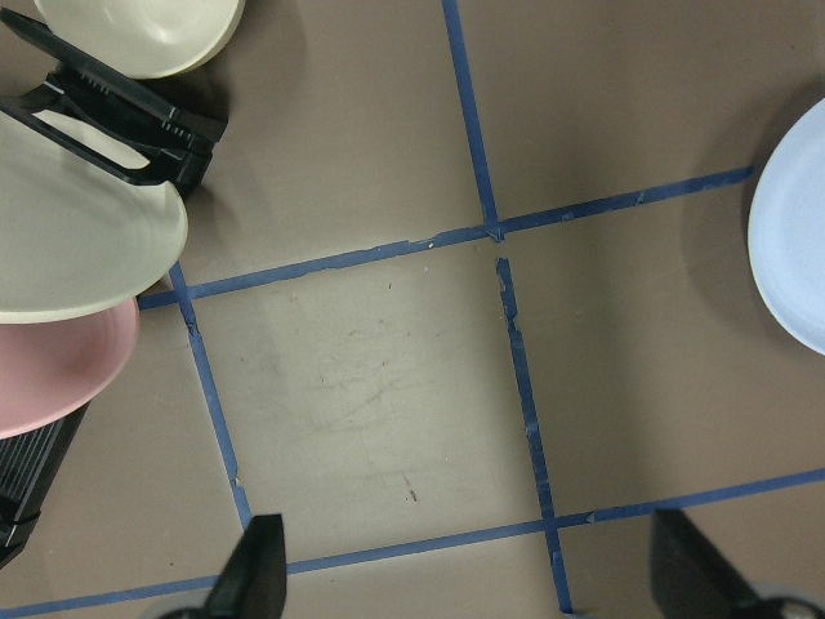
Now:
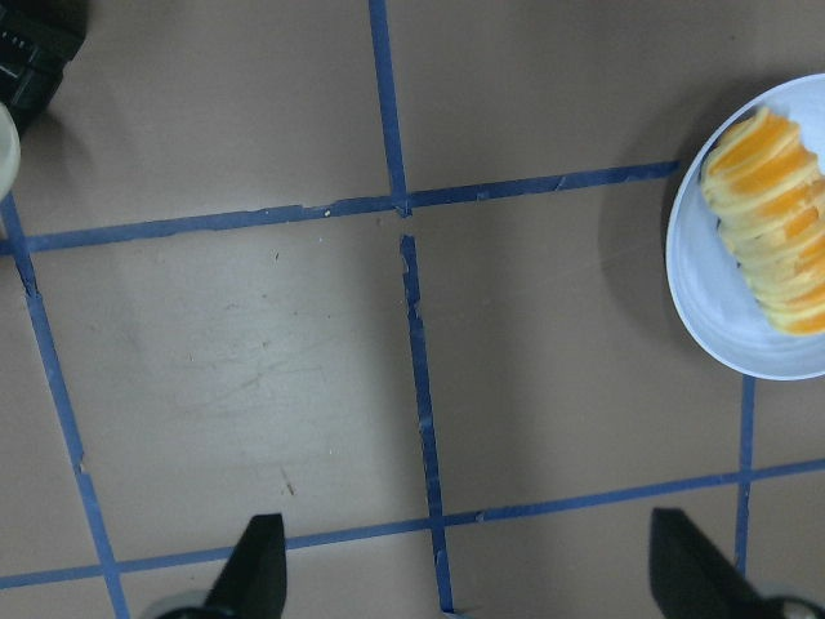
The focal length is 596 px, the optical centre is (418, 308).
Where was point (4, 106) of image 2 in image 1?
[172, 184]
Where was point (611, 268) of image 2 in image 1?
[697, 272]
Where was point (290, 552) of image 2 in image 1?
[416, 556]
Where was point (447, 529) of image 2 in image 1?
[561, 530]
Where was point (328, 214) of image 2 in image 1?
[431, 246]
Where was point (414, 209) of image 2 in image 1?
[506, 234]
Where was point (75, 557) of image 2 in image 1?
hidden
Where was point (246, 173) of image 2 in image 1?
[360, 218]
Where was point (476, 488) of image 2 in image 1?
[585, 489]
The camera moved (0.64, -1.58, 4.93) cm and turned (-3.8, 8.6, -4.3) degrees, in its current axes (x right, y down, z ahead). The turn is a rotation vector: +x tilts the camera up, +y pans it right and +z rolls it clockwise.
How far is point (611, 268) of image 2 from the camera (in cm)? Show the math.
Match in image 1: (697, 272)
Lens distortion: small
Corrected for the turn = (697, 272) rotated by (3.8, -8.6, 4.3) degrees = (599, 252)
Disparity in y = 252 − 268 = -16 px
Pixels from centre = 252 − 308 = -56 px
Depth = (focal length × move down − pixels from centre × move ahead) / disparity = (596 × (-1.58) − (-56) × 4.93) / (-16) = (-941.68 − (-276.08)) / (-16) = -665.6 / (-16) = 41.6 cm
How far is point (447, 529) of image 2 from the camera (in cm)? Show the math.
Match in image 1: (561, 530)
Lens distortion: small
Corrected for the turn = (561, 530) rotated by (3.8, -8.6, 4.3) degrees = (452, 488)
Disparity in y = 488 − 529 = -41 px
Pixels from centre = 488 − 308 = 180 px
Depth = (focal length × move down − pixels from centre × move ahead) / disparity = (596 × (-1.58) − 180 × 4.93) / (-41) = (-941.68 − 887.4) / (-41) = -1829.08 / (-41) = 44.6 cm
